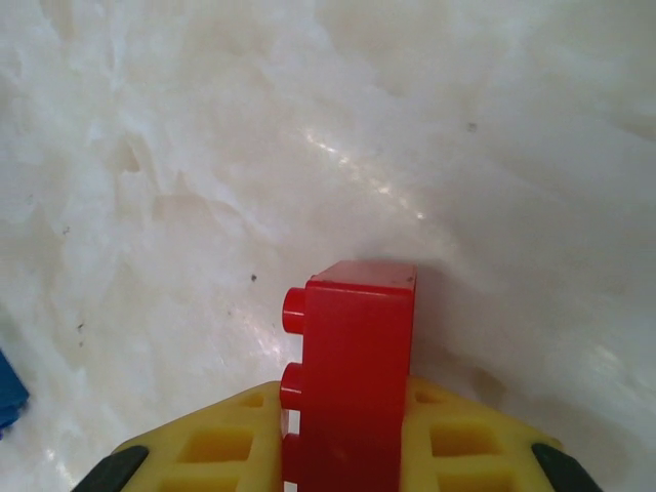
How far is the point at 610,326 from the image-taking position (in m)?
0.092

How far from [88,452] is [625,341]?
18.3 cm

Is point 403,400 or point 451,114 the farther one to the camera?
point 451,114

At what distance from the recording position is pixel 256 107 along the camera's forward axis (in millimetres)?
119

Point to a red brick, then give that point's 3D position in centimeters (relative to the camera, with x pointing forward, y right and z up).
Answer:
[359, 338], at (7.1, 0.5, -1.6)

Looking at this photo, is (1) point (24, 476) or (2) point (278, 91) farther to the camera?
(1) point (24, 476)

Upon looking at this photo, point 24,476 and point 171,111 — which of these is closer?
point 171,111

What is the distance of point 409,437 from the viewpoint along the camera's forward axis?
0.068m

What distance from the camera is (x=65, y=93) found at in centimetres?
14.6

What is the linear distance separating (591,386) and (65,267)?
175mm

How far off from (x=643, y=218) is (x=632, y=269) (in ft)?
0.037

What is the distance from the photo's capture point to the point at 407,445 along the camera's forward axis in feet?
0.215

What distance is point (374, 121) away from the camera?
107 millimetres

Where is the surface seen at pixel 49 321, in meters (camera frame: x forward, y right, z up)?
(0.158, -0.110, -0.028)

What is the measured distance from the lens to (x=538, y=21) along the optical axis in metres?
0.092

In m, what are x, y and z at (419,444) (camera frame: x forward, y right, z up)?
(0.066, 0.015, -0.032)

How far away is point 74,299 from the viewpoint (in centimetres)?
15.2

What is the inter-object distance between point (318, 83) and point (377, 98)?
0.018 metres
